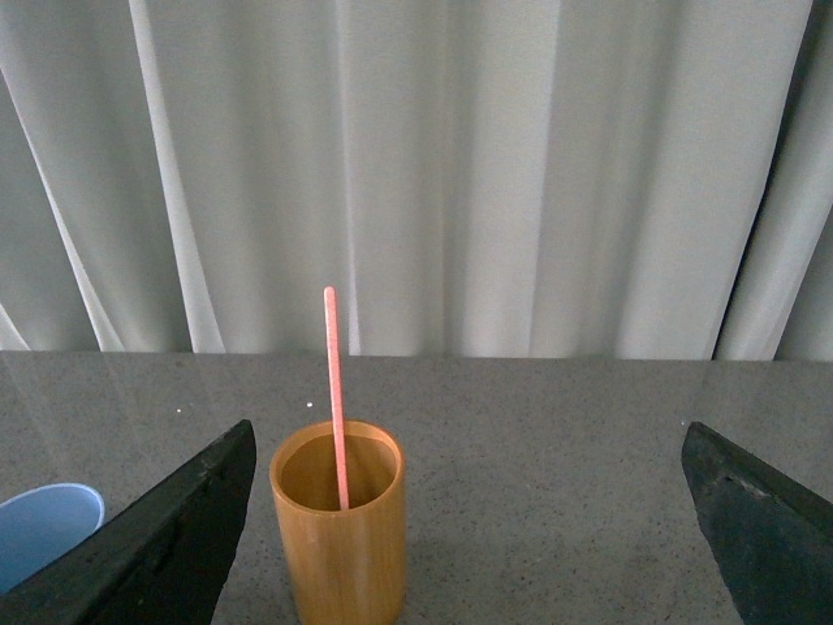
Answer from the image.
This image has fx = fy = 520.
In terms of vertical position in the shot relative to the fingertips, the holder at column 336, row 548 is further down.
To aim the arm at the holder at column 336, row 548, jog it 0.054 metres left and 0.187 metres down.
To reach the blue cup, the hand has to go left.
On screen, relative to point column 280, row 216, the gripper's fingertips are lower.
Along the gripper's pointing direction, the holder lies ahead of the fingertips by 0.110 metres.
